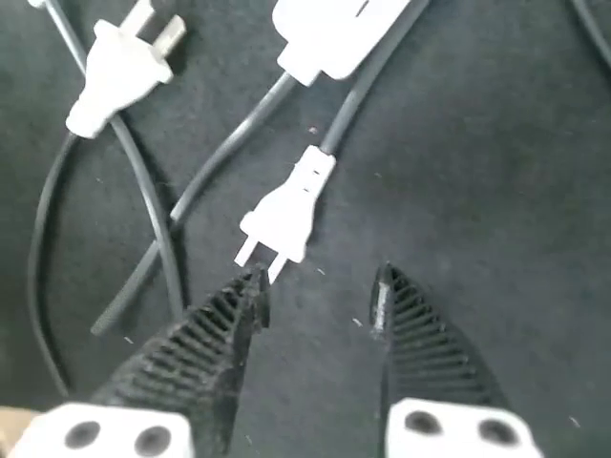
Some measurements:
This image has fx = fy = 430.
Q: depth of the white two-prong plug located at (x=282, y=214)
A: 15.8 centimeters
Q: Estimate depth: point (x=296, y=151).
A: 15.6 centimeters
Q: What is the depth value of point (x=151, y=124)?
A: 15.9 centimeters
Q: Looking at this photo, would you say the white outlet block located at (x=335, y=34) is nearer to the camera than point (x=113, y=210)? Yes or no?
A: yes
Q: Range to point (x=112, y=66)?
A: 14.0 centimeters
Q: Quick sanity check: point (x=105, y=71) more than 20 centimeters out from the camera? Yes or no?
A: no
